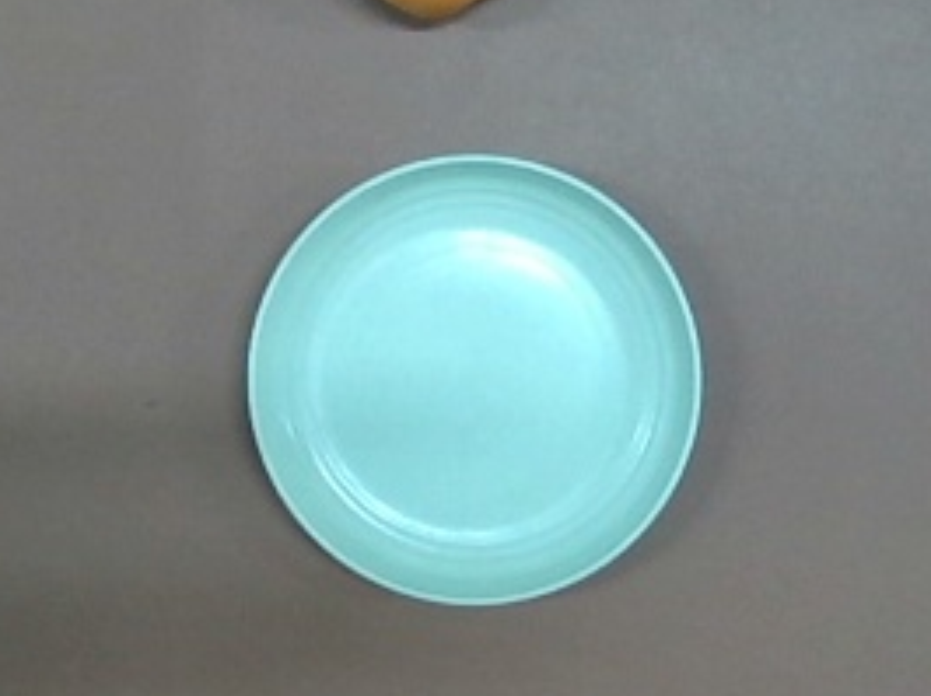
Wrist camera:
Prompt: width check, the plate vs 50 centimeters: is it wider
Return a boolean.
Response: False

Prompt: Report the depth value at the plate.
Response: I'd estimate 60.0 centimeters.

